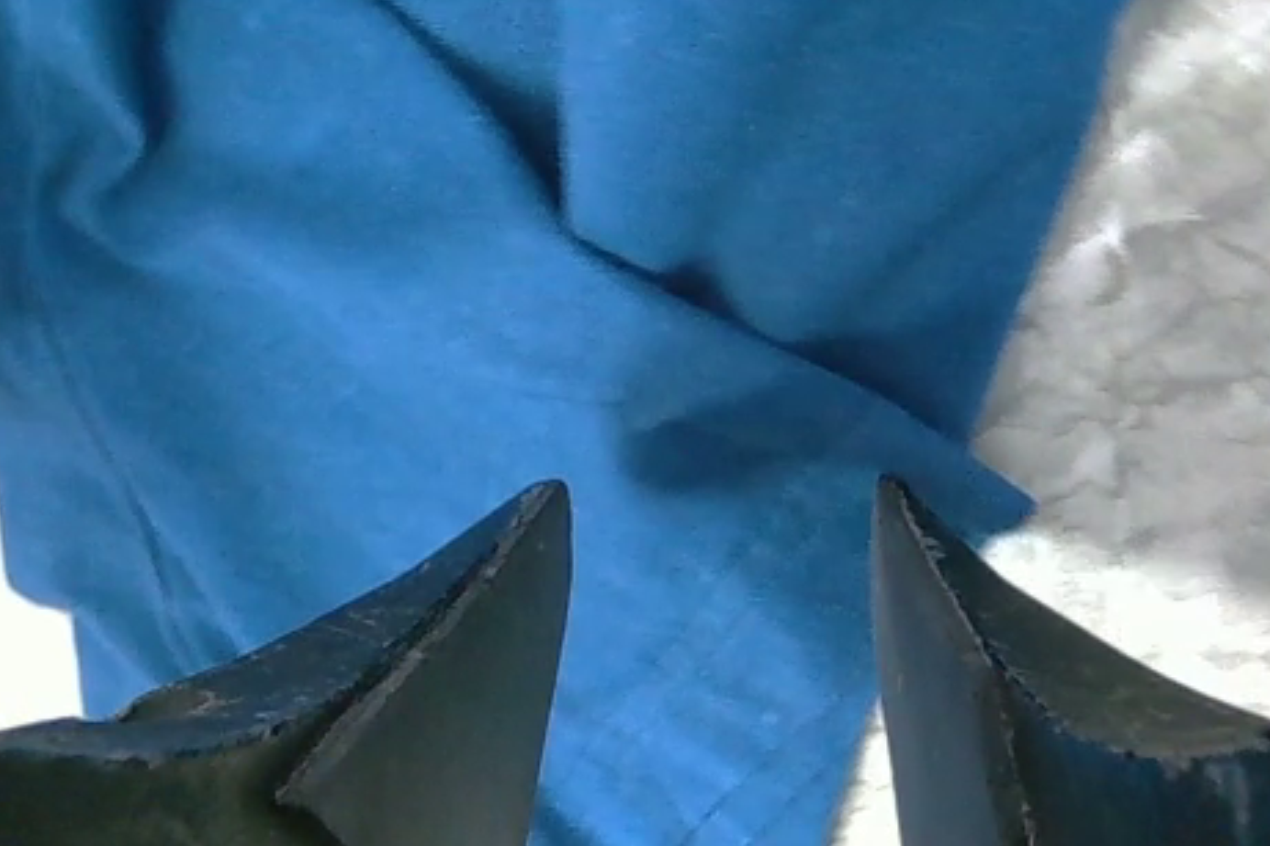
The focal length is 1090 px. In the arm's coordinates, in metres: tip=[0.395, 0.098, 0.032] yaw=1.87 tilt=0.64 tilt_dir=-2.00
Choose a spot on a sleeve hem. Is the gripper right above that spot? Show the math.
Sleeve hem: pixel (764, 552)
Going straight down, the gripper lands at: (758, 472)
Gap right in the image ≈ 0.001 m
Gap up in the image ≈ -0.015 m
Image right, in the arm's axes = (cos(yaw), sin(yaw)) = (cos(1.87), sin(1.87)) = (-0.295, 0.956)
Image up, in the arm's axes = (-sin(yaw), cos(yaw)) = (-0.956, -0.295)
Move = gap right × image right + gap up × image up = 0.001 × (-0.295, 0.956) + (-0.015) × (-0.956, -0.295) = (0.014, 0.005) m
Goal = tip + move = (0.395, 0.098) + (0.014, 0.005) = (0.409, 0.103) m
Distance to move = √(0.014² + 0.005²) = 0.015 m
Lined up (within 0.02 m)? 0.015 < 0.02, so yes
